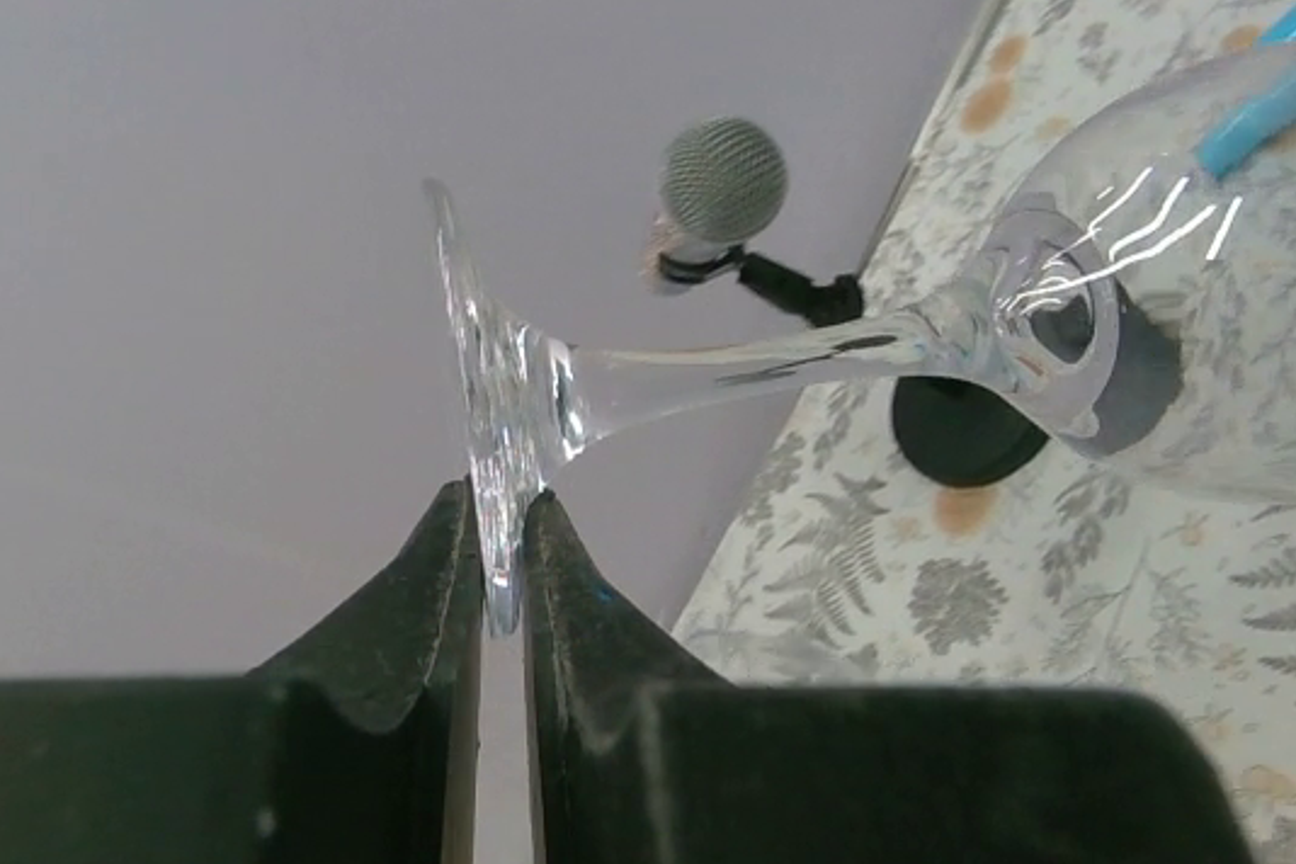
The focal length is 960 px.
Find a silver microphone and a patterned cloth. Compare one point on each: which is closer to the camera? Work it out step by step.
Silver microphone: at (724, 173), depth ≈ 36.8 cm
Patterned cloth: at (1064, 573), depth ≈ 49.2 cm
Comparison: 36.8 < 49.2
Closer: silver microphone
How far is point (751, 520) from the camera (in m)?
0.719
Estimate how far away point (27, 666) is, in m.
0.626
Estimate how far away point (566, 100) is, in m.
0.635
